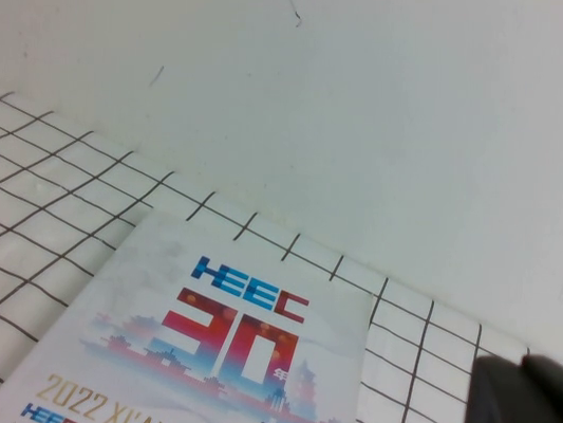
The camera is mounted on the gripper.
Relative to the point at column 371, row 58, how far back does the point at column 270, row 216 sit? A rough figure will do. -> 4 inches.
Tell me how far into the scene the point at column 209, row 271 sits, measured from the camera. A rough figure will do. -> 21 inches.
Given the point at column 55, row 4 and the point at column 203, row 356, return the one farther from the camera. -> The point at column 55, row 4.
